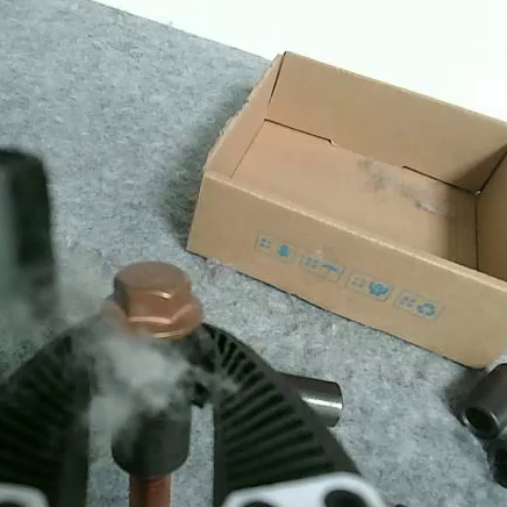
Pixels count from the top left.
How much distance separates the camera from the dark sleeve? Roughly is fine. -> Roughly 0.11 metres from the viewpoint.
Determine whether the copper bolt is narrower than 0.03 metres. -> Yes.
